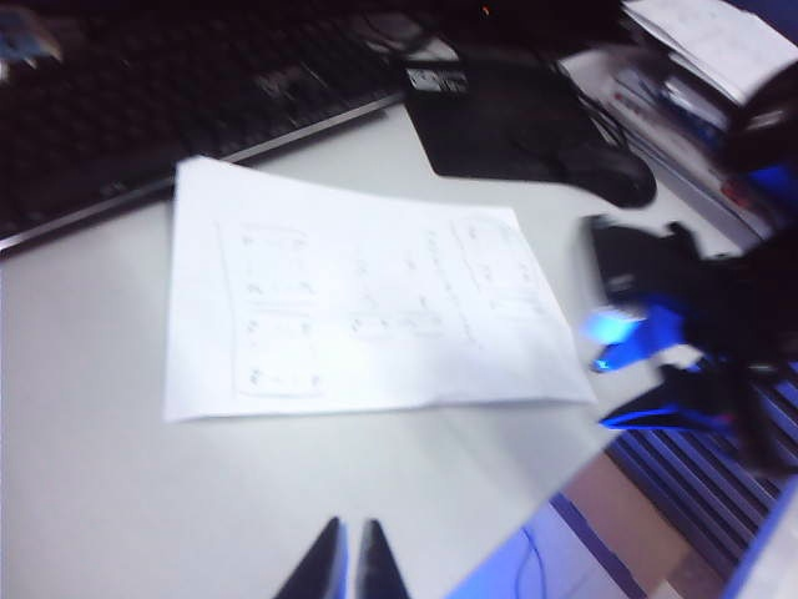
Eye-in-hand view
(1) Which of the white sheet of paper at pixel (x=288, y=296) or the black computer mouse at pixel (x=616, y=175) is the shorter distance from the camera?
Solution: the white sheet of paper
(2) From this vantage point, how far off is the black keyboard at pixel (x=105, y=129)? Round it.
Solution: approximately 16 in
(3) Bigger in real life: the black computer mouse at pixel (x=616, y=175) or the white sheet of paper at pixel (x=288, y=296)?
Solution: the white sheet of paper
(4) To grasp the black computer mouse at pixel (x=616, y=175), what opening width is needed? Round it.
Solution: approximately 2 in
